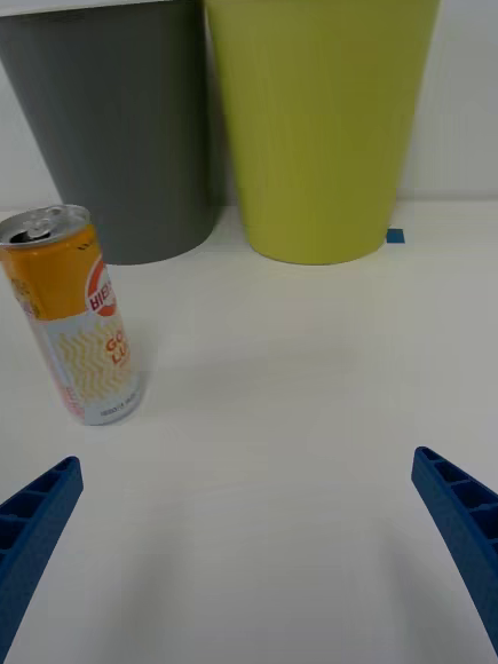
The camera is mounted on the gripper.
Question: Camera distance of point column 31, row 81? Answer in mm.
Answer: The depth is 376 mm.

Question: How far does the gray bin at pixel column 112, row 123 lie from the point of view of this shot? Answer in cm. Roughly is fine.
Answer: Roughly 39 cm.

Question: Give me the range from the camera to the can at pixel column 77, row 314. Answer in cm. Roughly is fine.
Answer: I'd estimate 24 cm.

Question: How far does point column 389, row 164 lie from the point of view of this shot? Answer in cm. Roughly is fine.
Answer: That's 41 cm.

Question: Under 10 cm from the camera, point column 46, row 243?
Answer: No.

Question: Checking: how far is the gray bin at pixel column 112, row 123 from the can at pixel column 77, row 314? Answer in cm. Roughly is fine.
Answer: Roughly 23 cm.

